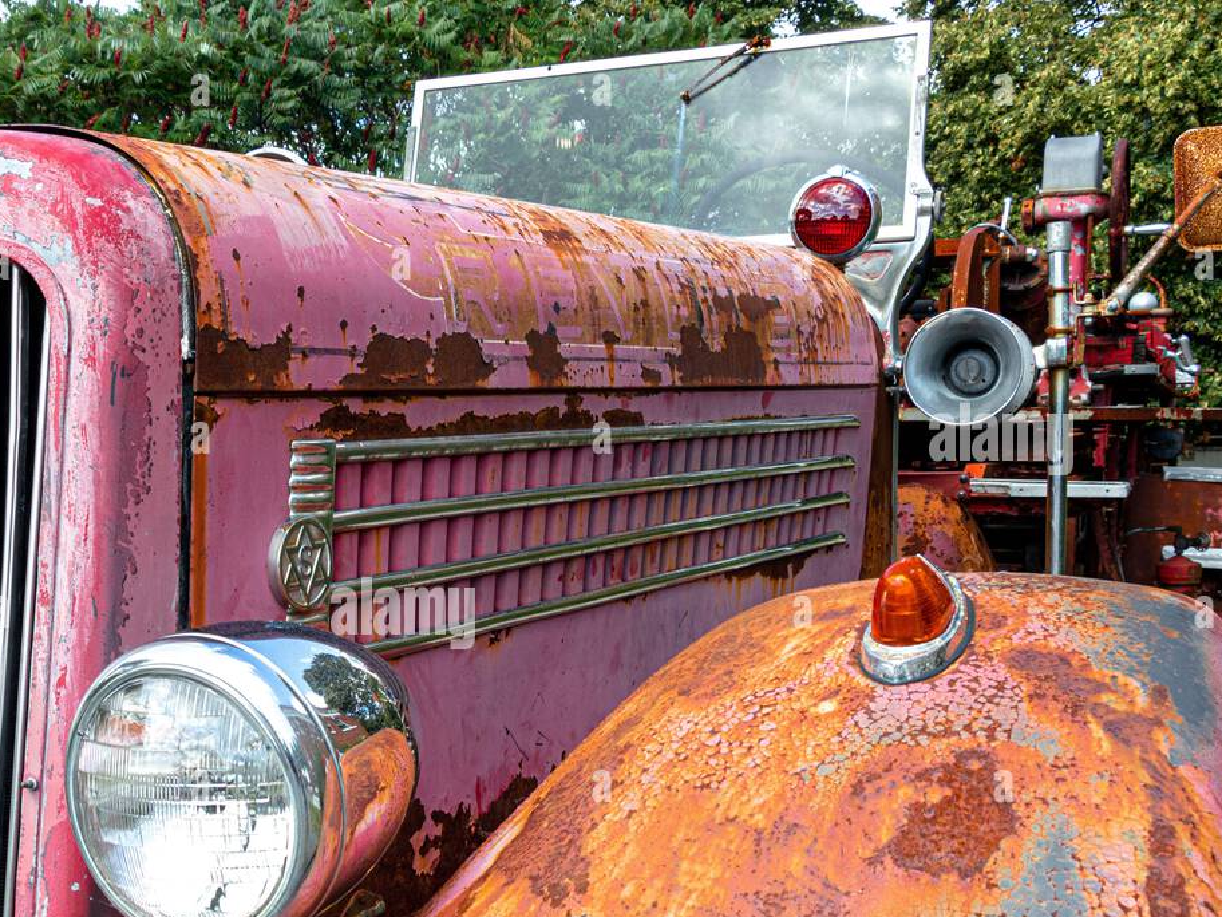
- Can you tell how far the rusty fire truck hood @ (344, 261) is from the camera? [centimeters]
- around 168.3 centimeters
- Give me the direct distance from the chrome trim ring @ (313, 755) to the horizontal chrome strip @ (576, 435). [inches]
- around 28.0 inches
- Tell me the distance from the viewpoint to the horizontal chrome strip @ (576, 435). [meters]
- around 1.977 meters
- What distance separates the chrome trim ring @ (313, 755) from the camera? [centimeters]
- around 136.0 centimeters
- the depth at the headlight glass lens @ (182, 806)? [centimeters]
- around 136.7 centimeters
